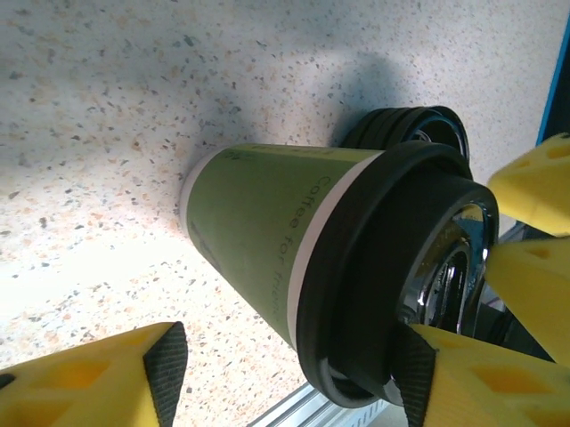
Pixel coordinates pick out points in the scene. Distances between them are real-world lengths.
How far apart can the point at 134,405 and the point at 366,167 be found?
0.247ft

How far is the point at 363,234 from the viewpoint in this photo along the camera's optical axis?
0.086 metres

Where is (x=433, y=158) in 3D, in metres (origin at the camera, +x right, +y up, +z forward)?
(0.042, 0.015, 0.098)

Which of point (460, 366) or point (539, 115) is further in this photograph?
point (539, 115)

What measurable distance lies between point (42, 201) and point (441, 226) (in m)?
0.141

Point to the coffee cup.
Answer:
(267, 231)

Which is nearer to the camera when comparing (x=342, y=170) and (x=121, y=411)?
(x=121, y=411)

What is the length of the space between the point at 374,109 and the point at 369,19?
0.058 metres

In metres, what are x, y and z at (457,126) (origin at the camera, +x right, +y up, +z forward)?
(0.112, 0.056, 0.224)

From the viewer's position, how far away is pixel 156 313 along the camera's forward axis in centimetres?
17.9

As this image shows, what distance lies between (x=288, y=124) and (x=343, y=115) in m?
0.049

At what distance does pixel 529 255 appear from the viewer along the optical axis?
0.103m

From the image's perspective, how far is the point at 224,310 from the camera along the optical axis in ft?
0.687

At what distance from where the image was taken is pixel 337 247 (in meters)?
0.083

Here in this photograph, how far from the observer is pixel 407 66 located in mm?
264

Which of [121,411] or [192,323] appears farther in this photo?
[192,323]

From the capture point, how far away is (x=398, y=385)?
3.55 inches

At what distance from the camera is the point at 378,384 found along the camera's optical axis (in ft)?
0.286
